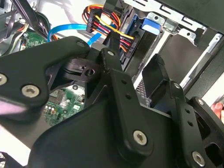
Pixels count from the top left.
The disk at [151, 23] is approximately 0.011 m in width.
The true length of the disk at [151, 23], not its pixel size, is 0.017 m.
The scene depth at the disk at [151, 23] is 0.162 m.
